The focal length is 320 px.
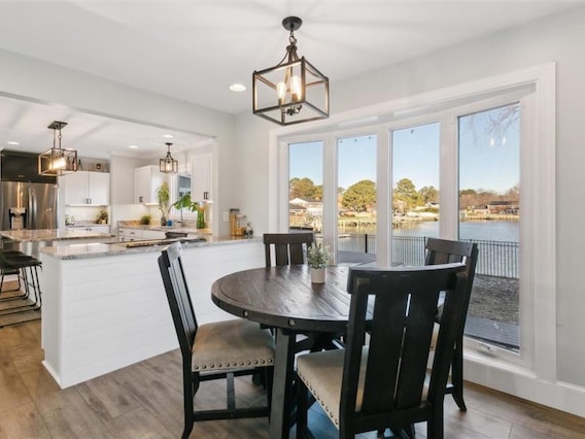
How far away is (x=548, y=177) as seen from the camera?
2.14m

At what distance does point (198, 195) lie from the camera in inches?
195

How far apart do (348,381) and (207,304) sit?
8.01 ft

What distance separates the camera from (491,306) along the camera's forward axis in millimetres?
2554

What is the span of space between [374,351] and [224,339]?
971mm

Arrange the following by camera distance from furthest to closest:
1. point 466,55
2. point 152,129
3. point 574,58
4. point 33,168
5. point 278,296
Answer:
point 33,168 → point 152,129 → point 466,55 → point 574,58 → point 278,296

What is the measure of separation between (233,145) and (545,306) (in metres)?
3.48

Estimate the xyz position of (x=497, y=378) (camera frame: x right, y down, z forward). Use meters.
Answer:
(1.47, 1.14, 2.34)

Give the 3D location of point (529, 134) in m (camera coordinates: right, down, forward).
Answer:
(1.63, -0.59, 2.26)

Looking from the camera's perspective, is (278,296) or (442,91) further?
(442,91)

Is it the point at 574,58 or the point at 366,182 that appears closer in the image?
the point at 574,58

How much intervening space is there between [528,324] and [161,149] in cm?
620

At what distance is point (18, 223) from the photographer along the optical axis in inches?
237

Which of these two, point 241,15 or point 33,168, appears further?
point 33,168

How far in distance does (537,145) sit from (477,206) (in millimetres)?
569

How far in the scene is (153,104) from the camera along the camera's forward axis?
127 inches

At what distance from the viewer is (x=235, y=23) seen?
2.12 metres

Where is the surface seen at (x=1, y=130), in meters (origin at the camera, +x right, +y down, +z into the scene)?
(-4.40, -1.34, 4.56)

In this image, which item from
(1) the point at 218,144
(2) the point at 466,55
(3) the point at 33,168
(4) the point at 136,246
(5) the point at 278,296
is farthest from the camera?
(3) the point at 33,168

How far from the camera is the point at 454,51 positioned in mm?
2494

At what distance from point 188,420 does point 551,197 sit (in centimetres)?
259

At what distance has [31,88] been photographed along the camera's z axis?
2415 mm

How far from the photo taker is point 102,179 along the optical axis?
7026 mm
